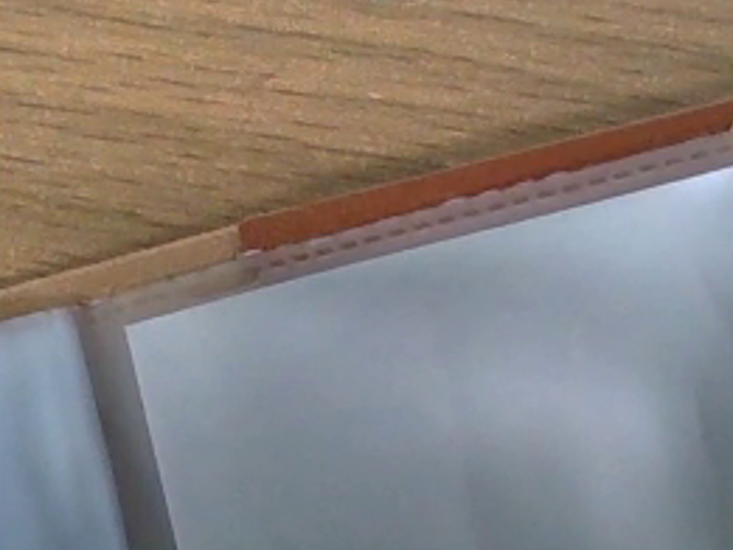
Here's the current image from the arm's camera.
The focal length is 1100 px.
I need to know if the spot at x=445, y=57 is closer than 5 cm to the camera. (Y/N)

N

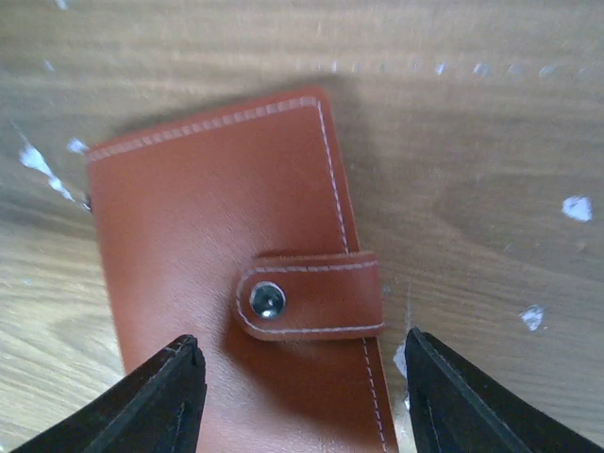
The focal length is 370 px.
I need to know if the spot at x=451, y=437 is closer than 17 cm to the camera. (Y/N)

Y

